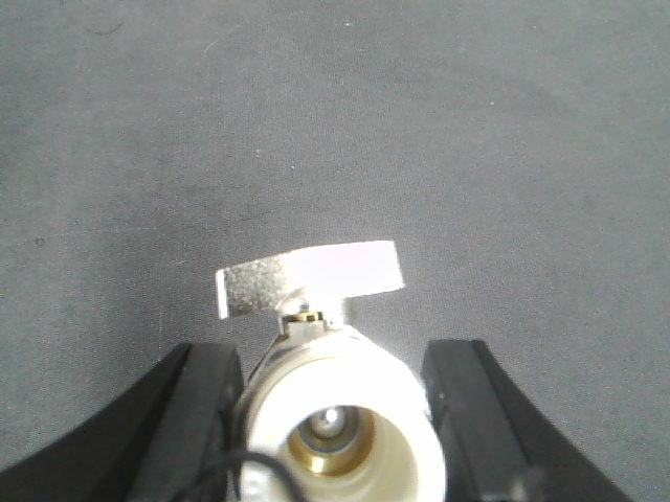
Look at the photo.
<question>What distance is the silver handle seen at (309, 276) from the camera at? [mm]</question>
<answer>The silver handle seen at (309, 276) sits about 127mm away.</answer>
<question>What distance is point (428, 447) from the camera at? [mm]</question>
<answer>Point (428, 447) sits about 88mm away.</answer>
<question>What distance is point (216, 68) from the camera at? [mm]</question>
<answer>Point (216, 68) sits about 537mm away.</answer>
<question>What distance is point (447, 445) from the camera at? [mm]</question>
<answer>Point (447, 445) sits about 88mm away.</answer>
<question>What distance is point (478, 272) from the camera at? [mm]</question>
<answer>Point (478, 272) sits about 442mm away.</answer>
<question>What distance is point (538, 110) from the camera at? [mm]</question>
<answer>Point (538, 110) sits about 508mm away.</answer>
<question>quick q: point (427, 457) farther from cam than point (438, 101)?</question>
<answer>No.</answer>
